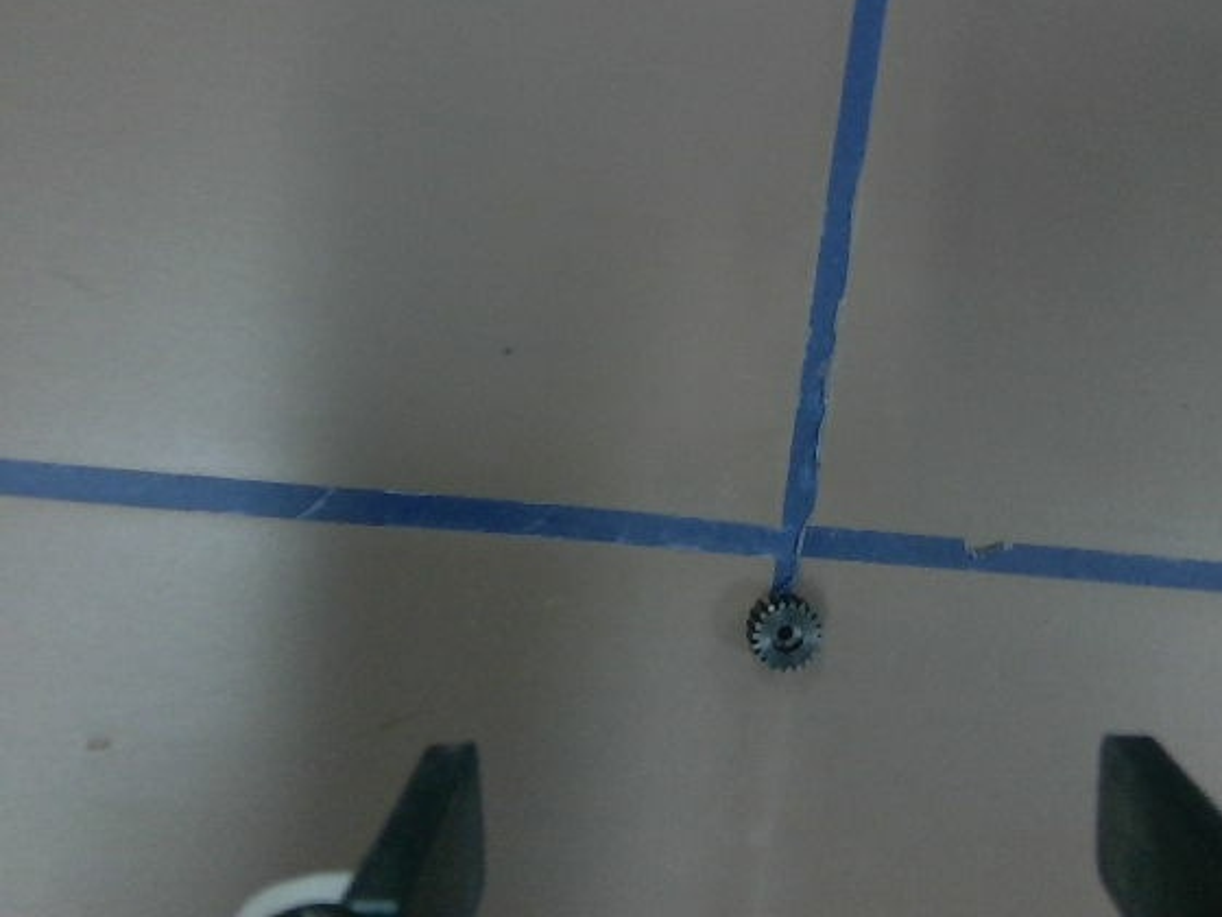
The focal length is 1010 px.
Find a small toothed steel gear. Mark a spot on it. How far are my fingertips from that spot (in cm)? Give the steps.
Where the fingertips would meet: at (782, 760), depth ≈ 16.0 cm
Small toothed steel gear: at (782, 627), depth ≈ 30.6 cm
Forward = object depth − fingertip depth = 30.6 − 16.0 = 14.6 cm
Right of the fingertips ≈ 1.1 cm
Down from the fingertips ≈ 1.2 cm
Straight-line distance = √(forward² + right² + down²) = √(14.6² + 1.1² + 1.2²) = 14.7 cm
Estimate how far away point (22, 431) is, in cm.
27.3
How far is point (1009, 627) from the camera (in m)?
0.32
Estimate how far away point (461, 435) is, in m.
0.29
